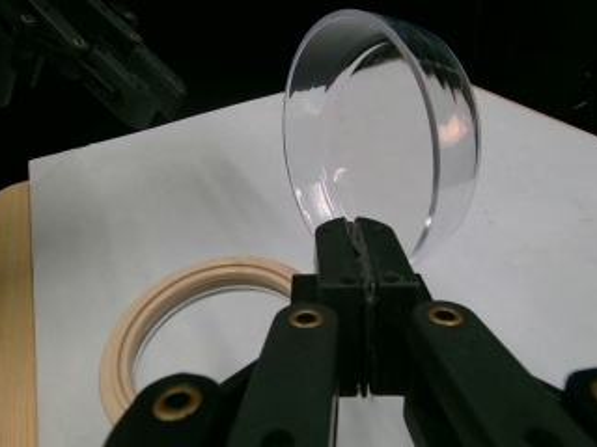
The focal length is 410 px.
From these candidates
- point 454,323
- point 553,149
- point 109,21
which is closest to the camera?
point 454,323

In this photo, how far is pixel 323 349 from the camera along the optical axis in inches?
2.46

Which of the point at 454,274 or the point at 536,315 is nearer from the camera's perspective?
the point at 536,315

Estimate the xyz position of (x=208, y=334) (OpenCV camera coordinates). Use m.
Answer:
(-0.056, 0.069, 0.253)

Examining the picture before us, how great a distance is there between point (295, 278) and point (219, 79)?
103.5 centimetres

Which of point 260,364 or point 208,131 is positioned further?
point 208,131

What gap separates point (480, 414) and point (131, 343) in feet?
0.41

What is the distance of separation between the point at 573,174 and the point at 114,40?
37.0 centimetres

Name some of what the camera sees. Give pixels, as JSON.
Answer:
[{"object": "ring", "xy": [193, 315]}, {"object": "lid", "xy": [379, 131]}]

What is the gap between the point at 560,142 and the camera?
38.4 centimetres

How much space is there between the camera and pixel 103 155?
17.13 inches

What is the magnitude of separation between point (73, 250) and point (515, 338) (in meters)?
0.32

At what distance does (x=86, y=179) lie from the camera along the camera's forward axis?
0.40 metres

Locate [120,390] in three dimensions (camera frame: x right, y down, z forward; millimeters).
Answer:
(-55, 52, 128)

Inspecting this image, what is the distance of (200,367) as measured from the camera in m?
0.24

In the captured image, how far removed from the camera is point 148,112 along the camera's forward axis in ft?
0.72

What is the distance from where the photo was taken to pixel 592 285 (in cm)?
25.2

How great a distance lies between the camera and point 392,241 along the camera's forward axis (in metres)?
0.10
